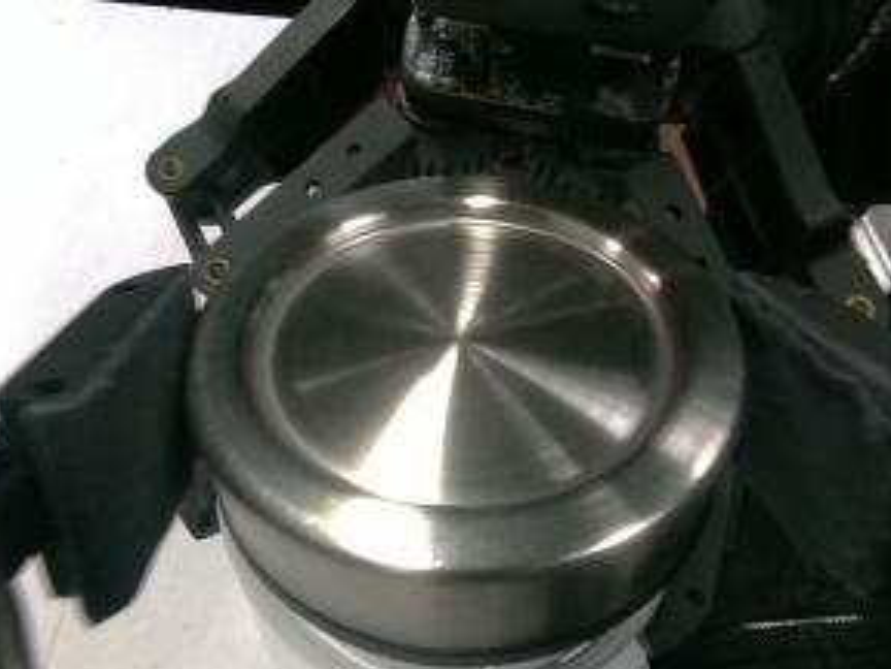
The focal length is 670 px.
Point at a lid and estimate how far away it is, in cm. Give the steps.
Position in the image: (465, 379)
Edges: (196, 421), (734, 421)
Size in pixels = 734 - 196 = 538 px
True size ≈ 6.2 cm
Depth = focal length * true size / size in pixels = 670 * 6.2 / 538 = 7.7 cm
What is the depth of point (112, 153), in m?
0.363
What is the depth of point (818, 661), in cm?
25.8
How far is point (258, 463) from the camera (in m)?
0.075
